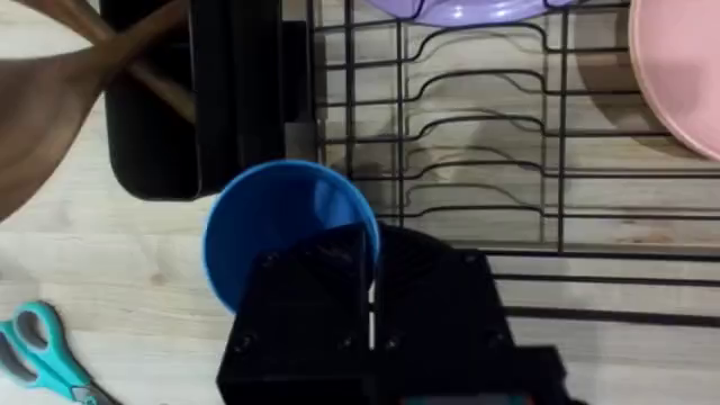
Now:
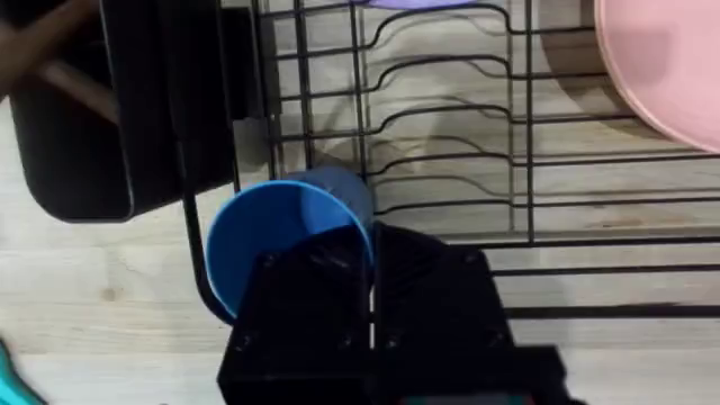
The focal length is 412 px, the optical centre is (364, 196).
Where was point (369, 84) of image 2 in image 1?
[410, 95]
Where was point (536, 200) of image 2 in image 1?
[566, 211]
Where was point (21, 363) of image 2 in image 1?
[75, 340]
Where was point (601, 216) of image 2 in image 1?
[633, 231]
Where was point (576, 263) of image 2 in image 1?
[605, 276]
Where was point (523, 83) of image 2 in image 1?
[557, 99]
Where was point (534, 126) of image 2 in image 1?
[567, 140]
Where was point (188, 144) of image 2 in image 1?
[247, 139]
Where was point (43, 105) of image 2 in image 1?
[130, 98]
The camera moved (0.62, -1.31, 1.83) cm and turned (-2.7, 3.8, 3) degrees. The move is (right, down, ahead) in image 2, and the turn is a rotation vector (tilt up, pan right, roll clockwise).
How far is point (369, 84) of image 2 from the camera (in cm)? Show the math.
In image 1: (410, 95)
Lens distortion: small
Corrected for the turn = (410, 95) rotated by (2.7, -3.8, -3) degrees = (377, 73)
Parallax in y = 73 − 84 = -11 px
Pixels from centre = 73 − 196 = -123 px
Depth = (focal length × move down − pixels from centre × move ahead) ÷ parallax = (412 × (-1.31) − (-123) × 1.83) ÷ (-11) = (-539.72 − (-225.09)) ÷ (-11) = -314.63 ÷ (-11) = 28.6 cm
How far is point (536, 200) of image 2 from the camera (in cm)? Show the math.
In image 1: (566, 211)
Lens distortion: small
Corrected for the turn = (566, 211) rotated by (2.7, -3.8, -3) degrees = (533, 182)
Parallax in y = 182 − 200 = -18 px
Pixels from centre = 182 − 196 = -14 px
Depth = (focal length × move down − pixels from centre × move ahead) ÷ parallax = (412 × (-1.31) − (-14) × 1.83) ÷ (-18) = (-539.72 − (-25.62)) ÷ (-18) = -514.1 ÷ (-18) = 28.6 cm
